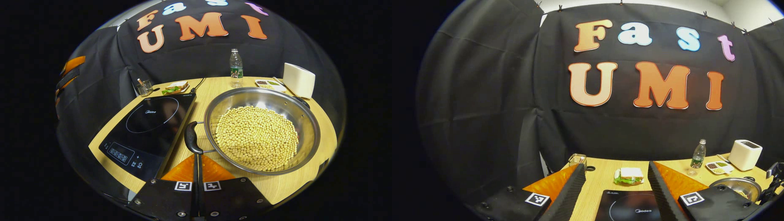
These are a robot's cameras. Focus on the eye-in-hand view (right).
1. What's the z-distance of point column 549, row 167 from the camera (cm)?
approximately 89.8 cm
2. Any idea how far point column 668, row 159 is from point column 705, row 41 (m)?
approximately 1.005 m
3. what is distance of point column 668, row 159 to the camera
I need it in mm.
approximately 721 mm
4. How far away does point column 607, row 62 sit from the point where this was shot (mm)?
approximately 782 mm
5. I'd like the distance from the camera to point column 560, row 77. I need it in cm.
approximately 87.5 cm
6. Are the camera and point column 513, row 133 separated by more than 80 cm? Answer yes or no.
no
